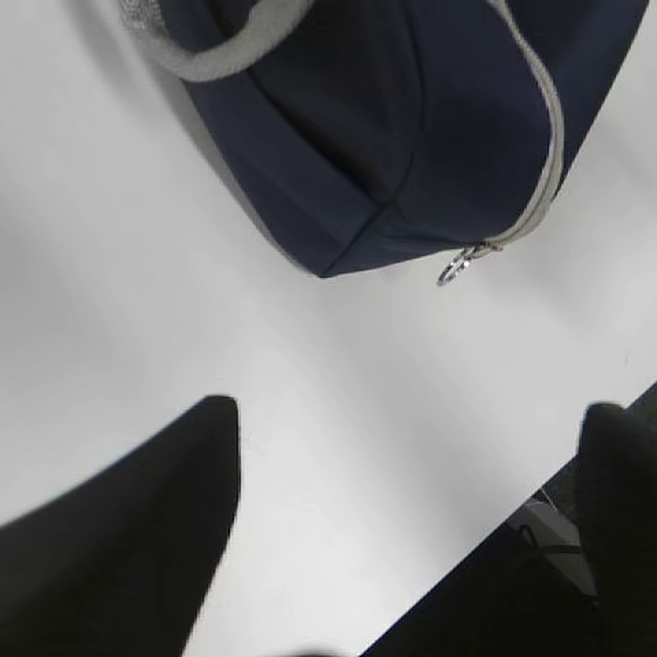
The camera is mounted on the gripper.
How far must the end effector move forward until its tips are level with the bag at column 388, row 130?
Answer: Roughly 117 millimeters.
Teleop check — nudging the hand 110 millimeters forward, would it still be short of the grey strap handle?
Answer: Yes.
Work out how far the gripper fingertips are from the zipper.
Answer: Roughly 145 millimeters.
Move the end effector until it points at the grey strap handle — how far in each direction, sideways and vertical?
Answer: Left 101 millimeters, then up 80 millimeters.
Wrist camera view: which way, up or down, to aim the gripper at the bag?
Answer: Up.
